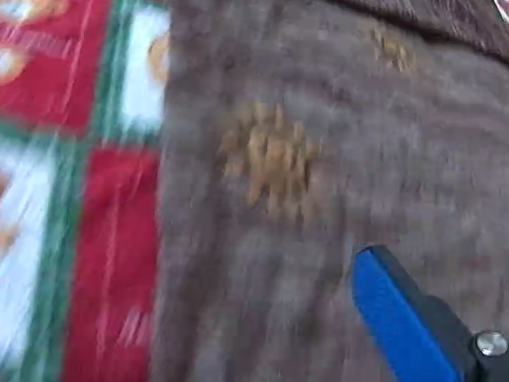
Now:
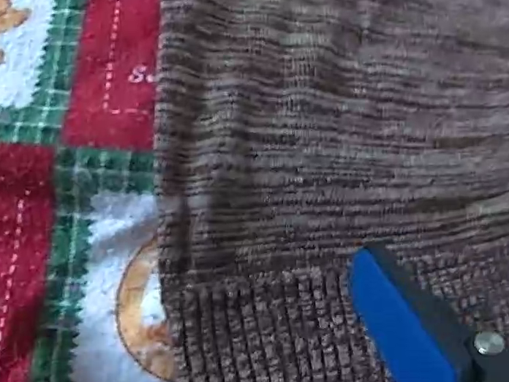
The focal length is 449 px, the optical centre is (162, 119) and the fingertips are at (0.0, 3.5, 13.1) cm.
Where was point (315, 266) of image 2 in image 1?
out of view
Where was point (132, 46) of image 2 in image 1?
[127, 293]
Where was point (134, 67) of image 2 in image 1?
[129, 320]
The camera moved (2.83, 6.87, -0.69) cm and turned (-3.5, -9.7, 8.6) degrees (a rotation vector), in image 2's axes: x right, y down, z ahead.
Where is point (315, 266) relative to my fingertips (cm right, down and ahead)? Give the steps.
Match in image 1: out of view, so can't triangulate
Estimated depth ≈ 11.1 cm
Right of the camera ≈ 4.1 cm
Down from the camera ≈ 4.0 cm
From the fingertips = (right, down, depth) − fingertips = (4.1, 4.0, 11.1) − (0.0, 3.5, 13.1) = (4.1, 0.5, -2.0) cm
Between the fingers? maybe
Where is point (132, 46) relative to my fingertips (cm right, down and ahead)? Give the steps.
Match in image 1: (127, 293)
Lens distortion: small
Without the rotation = (127, 293) rotated by (3.5, 9.7, -8.6) degrees = (227, 261)
Disparity in y = 261 − 46 = 215 px
Pixels from centre = 261 − 119 = 142 px
Depth = (focal length × move down − pixels from centre × move ahead) / disparity = (449 × 6.87 − 142 × (-0.69)) / 215 = (3084.63 − (-97.98)) / 215 = 3182.61 / 215 = 14.8 cm
Right of the camera = (x − centre x) × depth / focal length = (132 − 162) × 14.8 / 449 = -1.0 cm
Down from the camera = (y − centre y) × depth / focal length = (46 − 119) × 14.8 / 449 = -2.4 cm
From the fingertips = (right, down, depth) − fingertips = (-1.0, -2.4, 14.8) − (0.0, 3.5, 13.1) = (-1.0, -5.9, 1.7) cm
Between the fingers? no
